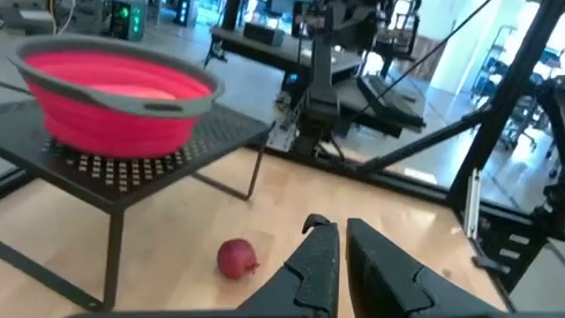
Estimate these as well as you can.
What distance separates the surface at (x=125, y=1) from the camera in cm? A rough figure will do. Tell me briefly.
The camera is 437 cm from the surface at (x=125, y=1).
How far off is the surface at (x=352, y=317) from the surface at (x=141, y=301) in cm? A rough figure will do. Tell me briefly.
About 25 cm.
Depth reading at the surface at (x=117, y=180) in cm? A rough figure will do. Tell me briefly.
That's 35 cm.
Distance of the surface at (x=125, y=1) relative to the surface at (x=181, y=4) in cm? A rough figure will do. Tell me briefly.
Roughly 78 cm.
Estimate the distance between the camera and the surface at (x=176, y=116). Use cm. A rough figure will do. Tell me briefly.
Its depth is about 32 cm.
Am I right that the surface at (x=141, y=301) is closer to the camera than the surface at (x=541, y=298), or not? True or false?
True
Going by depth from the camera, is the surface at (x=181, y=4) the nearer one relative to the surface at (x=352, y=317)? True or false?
False
